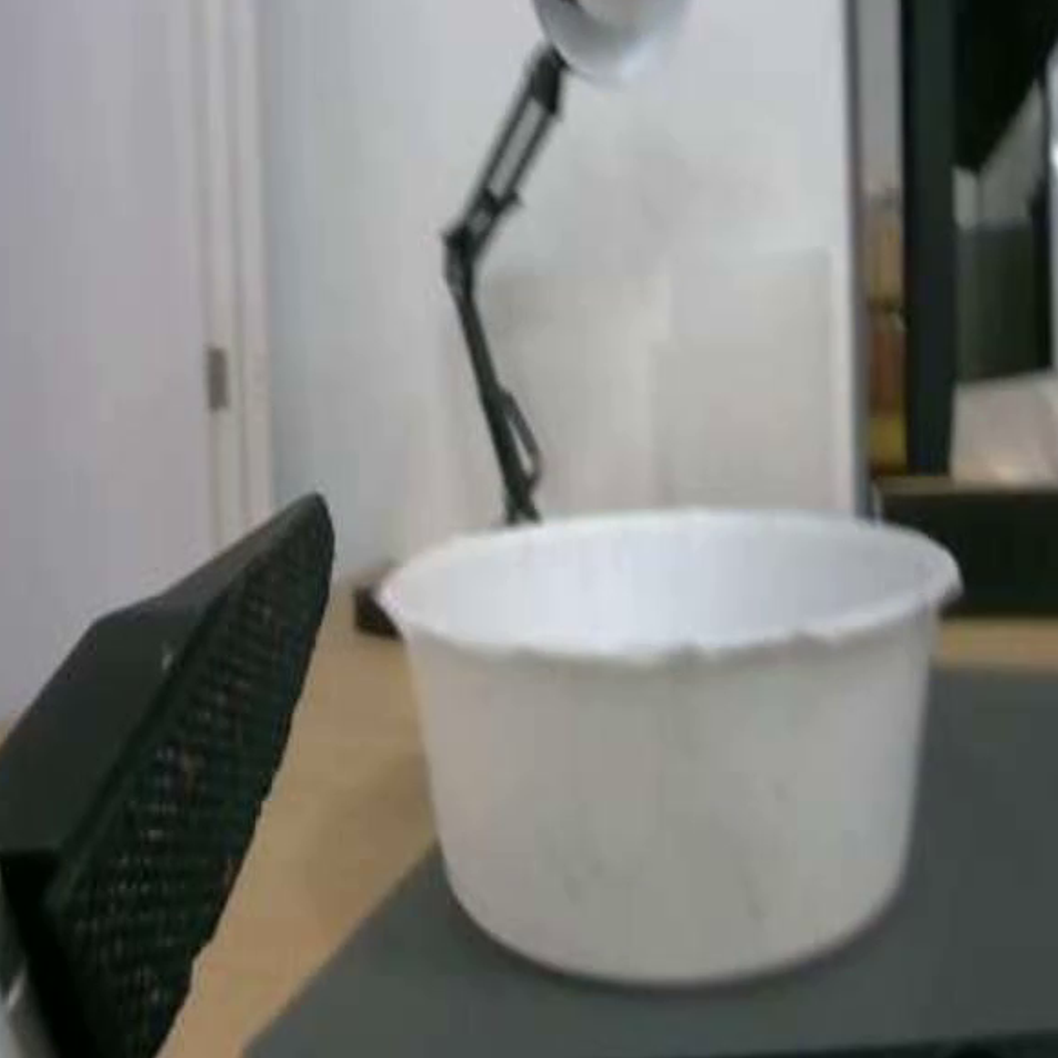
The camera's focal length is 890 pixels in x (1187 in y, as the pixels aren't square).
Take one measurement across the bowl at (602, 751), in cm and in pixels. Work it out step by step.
Physical size ~ 18.6 cm
Edges: (428, 762), (921, 733)
Size in pixels = sqrt((921 - 428)**2 + (762 - 733)**2) = 494 px
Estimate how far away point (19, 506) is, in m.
0.696
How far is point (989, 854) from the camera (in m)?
0.361
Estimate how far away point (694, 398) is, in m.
0.901
